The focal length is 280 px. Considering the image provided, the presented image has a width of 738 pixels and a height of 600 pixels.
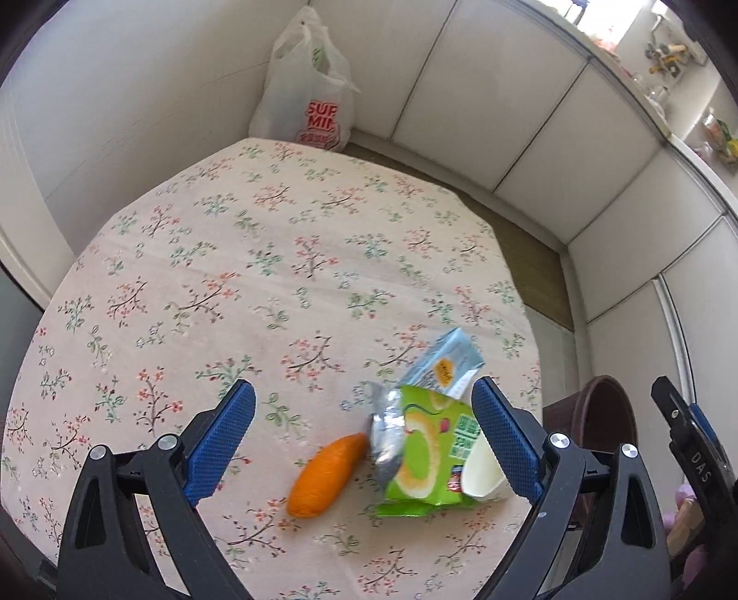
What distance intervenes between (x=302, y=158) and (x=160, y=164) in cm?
33.3

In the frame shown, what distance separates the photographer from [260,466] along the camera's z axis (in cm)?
19.5

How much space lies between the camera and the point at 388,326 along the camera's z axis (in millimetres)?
296

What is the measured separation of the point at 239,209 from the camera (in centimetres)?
31.3

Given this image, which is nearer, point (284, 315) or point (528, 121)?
point (284, 315)

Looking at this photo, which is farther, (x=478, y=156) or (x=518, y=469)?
(x=478, y=156)

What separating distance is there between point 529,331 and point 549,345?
51.0 cm

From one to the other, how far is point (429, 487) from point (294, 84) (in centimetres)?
83.0

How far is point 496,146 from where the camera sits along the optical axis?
0.749 m

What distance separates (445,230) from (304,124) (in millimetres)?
532

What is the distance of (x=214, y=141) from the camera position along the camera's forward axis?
568 mm

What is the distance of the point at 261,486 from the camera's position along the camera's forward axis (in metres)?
0.187

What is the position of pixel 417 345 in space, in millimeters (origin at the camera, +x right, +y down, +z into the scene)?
(56, 43, 295)

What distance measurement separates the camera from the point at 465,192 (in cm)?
95.3

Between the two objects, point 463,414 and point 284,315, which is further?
point 284,315

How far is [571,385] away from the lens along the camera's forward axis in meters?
0.699

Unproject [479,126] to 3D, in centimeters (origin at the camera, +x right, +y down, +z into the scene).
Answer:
(36.4, -56.5, 71.4)

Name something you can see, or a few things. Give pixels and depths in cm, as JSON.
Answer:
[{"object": "pale blue wrapper", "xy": [445, 363], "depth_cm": 25.7}, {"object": "green snack wrapper", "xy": [422, 455], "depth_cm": 18.8}, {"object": "white plastic shopping bag", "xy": [307, 88], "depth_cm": 56.5}, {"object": "floral tablecloth", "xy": [240, 259], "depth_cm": 28.3}]
